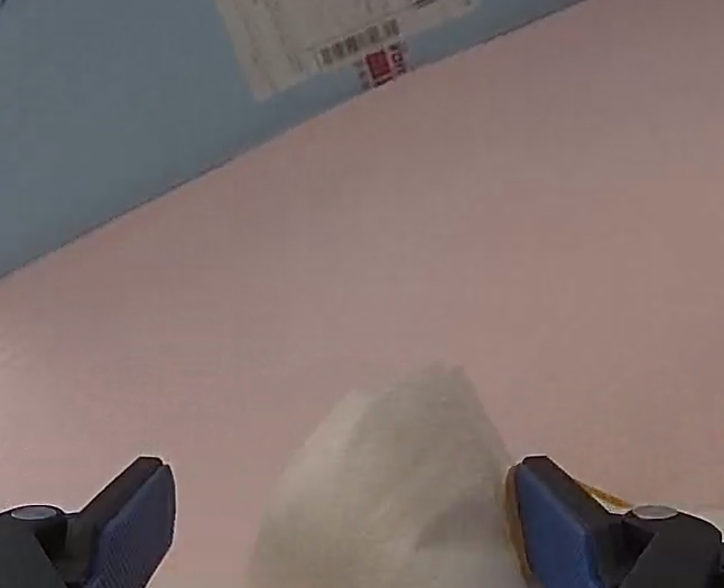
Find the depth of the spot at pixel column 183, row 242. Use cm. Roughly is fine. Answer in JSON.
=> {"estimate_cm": 36}
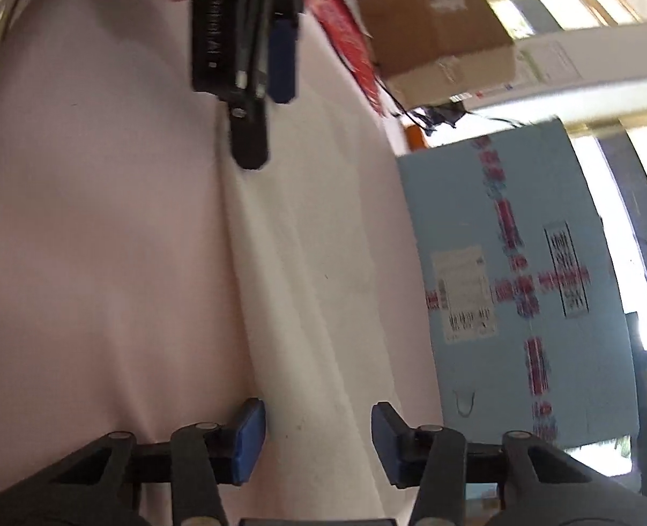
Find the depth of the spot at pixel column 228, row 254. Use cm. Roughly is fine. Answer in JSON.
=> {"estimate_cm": 19}
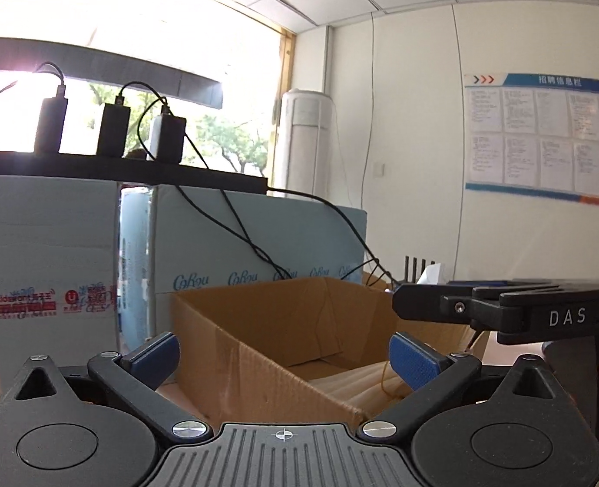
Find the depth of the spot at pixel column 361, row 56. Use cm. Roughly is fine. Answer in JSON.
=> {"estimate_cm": 217}
